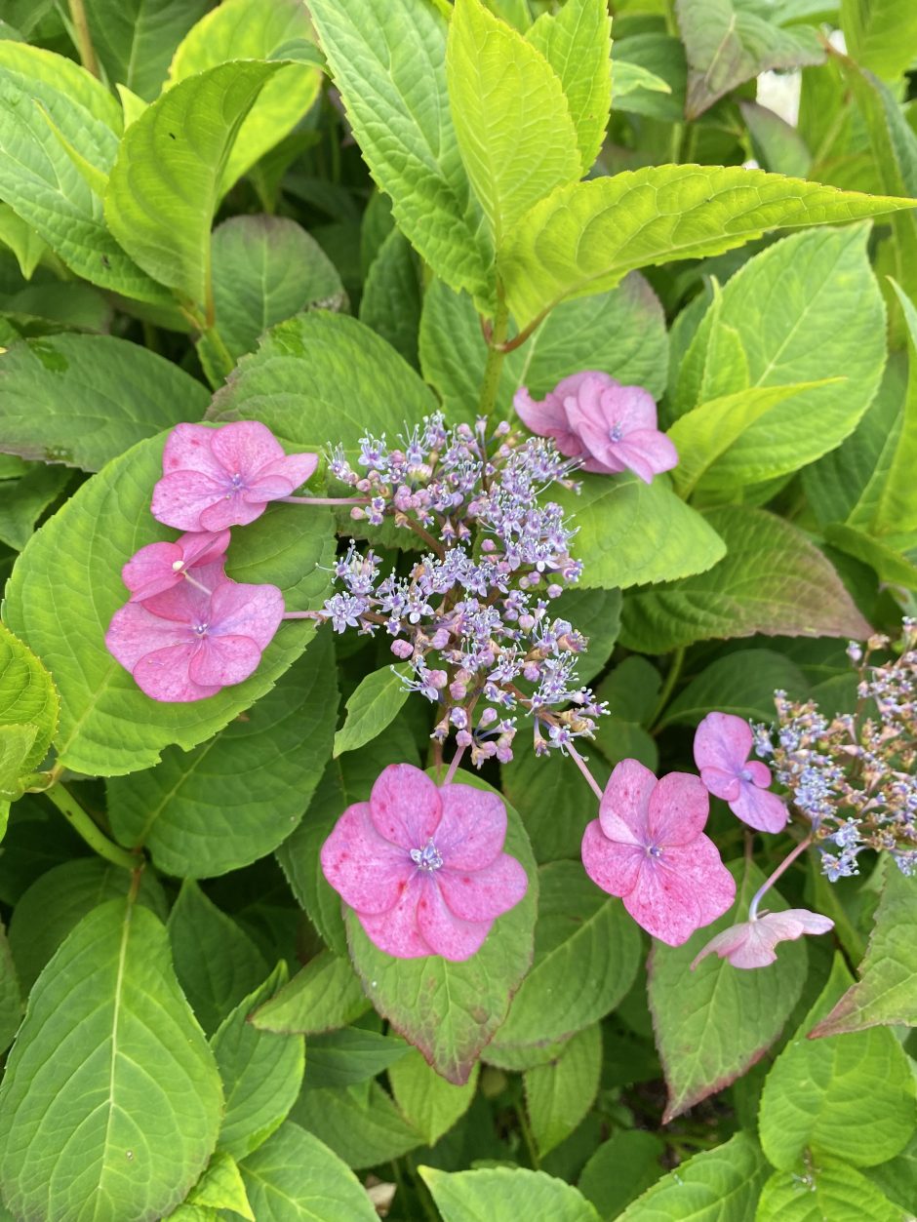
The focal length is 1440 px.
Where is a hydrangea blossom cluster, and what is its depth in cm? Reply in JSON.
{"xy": [472, 582], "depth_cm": 27.6}
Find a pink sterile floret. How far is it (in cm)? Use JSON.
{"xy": [424, 864], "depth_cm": 27.0}
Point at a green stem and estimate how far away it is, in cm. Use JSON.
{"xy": [91, 830], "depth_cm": 31.4}
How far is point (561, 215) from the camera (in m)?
0.276
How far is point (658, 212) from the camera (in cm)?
26.9
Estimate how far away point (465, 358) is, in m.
0.346
